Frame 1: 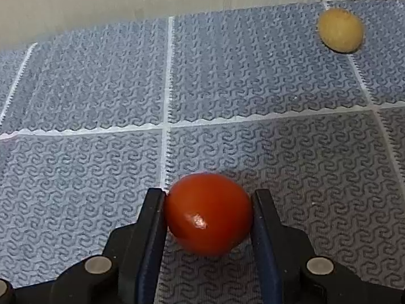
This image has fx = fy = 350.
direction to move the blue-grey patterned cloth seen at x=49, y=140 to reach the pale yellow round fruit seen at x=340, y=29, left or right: right
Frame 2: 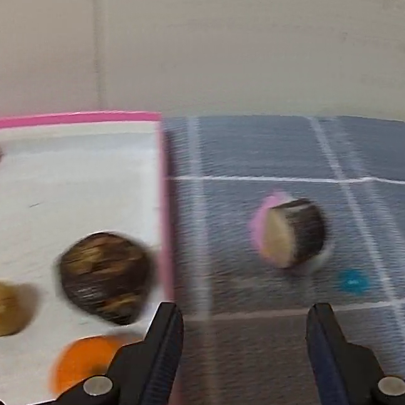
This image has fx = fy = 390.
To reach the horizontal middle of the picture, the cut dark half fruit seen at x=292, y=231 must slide left.
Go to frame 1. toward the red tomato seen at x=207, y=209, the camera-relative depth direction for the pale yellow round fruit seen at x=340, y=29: closer
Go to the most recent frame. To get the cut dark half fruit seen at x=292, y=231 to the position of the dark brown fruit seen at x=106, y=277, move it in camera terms 8.5 cm to the left, 1.9 cm down and 3.1 cm back.
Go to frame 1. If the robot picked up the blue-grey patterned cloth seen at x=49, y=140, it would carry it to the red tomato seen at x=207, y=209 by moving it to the right in the frame.
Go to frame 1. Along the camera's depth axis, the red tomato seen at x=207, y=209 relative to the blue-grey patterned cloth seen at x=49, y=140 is closer.
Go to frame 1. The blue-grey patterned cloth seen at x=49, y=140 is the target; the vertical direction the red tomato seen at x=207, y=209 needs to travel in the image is up.
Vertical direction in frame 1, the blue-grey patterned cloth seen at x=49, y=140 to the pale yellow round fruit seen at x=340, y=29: up.
